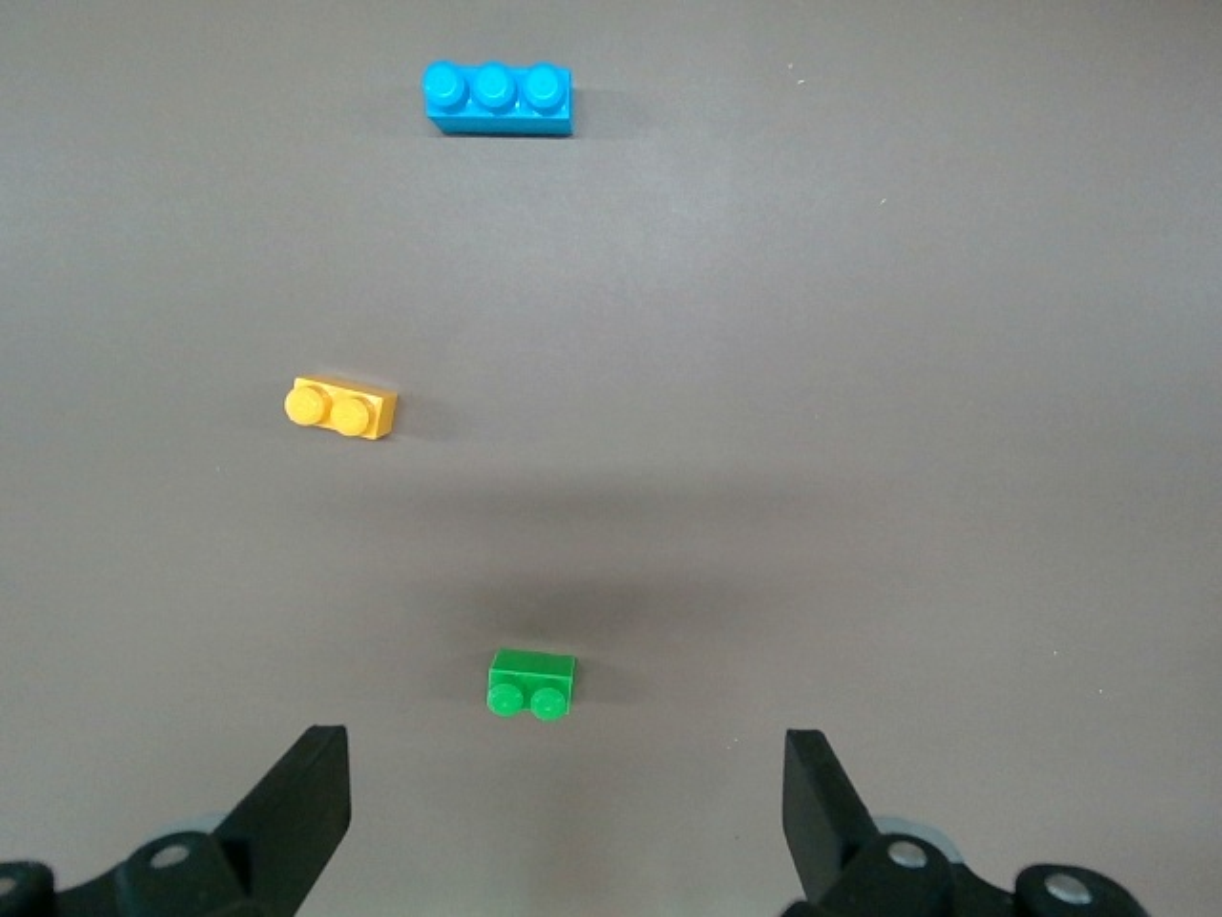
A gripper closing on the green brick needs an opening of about 61 mm.
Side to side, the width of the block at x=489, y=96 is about 46 mm.
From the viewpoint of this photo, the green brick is 556 mm away.
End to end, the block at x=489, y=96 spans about 93 mm.
